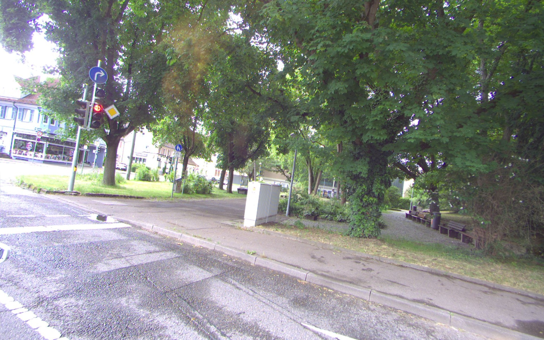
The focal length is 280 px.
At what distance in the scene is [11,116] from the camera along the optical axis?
37196 mm

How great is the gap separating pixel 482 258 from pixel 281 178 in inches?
2534

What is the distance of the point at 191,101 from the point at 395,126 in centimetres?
859

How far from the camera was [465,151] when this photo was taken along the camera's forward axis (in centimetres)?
654

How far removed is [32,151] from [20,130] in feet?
13.3

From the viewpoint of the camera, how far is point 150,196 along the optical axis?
14.2 metres

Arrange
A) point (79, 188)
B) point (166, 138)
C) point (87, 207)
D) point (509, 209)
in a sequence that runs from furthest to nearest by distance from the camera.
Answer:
point (166, 138) > point (79, 188) > point (87, 207) > point (509, 209)

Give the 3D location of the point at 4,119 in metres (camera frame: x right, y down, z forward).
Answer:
(-35.67, -7.44, 37.10)

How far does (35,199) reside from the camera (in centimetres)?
873

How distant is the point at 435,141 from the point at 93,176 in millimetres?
21039

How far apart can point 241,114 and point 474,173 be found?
1055 cm

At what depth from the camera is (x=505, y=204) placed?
23.9 feet

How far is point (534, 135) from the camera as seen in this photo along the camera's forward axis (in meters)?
9.39

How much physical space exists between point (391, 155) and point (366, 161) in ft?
2.94

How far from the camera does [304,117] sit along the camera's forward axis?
1009 cm

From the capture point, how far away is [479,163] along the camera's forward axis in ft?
20.4

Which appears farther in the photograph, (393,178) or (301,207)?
(301,207)

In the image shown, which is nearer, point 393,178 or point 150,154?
point 393,178

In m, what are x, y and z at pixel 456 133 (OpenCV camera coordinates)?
(4.19, -0.96, 6.37)

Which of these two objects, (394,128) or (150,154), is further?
(150,154)

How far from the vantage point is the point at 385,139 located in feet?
20.5

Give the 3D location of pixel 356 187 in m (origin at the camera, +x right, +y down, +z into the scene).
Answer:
(2.59, 0.30, 8.73)

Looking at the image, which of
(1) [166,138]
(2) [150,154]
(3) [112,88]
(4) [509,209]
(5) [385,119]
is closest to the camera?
(5) [385,119]
